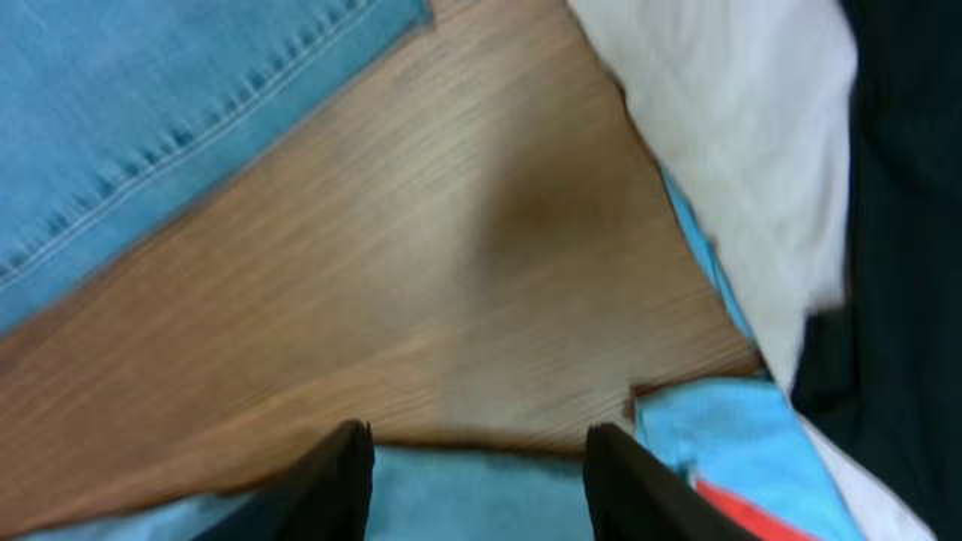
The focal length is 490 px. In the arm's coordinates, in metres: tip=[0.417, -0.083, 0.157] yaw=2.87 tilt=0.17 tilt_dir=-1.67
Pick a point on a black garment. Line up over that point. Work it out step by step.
Black garment: pixel (877, 392)
Where the gripper would land: (487, 255)
Gap right in the picture ~ 0.182 m
Gap up in the picture ~ -0.055 m
Picture right, in the arm's axes = (cos(yaw), sin(yaw)) = (cos(2.87), sin(2.87)) = (-0.963, 0.268)
Picture up, in the arm's axes = (-sin(yaw), cos(yaw)) = (-0.268, -0.963)
Move = gap right * picture right + gap up * picture up = 0.182 * (-0.963, 0.268) + (-0.055) * (-0.268, -0.963) = (-0.161, 0.102) m
New position = tip + move = (0.417, -0.083) + (-0.161, 0.102) = (0.256, 0.019) m
Length of the move = sqrt((-0.161)**2 + 0.102**2) = 0.191 m
Lined up before the move (within 0.02 m)? 0.191 >= 0.02, so no
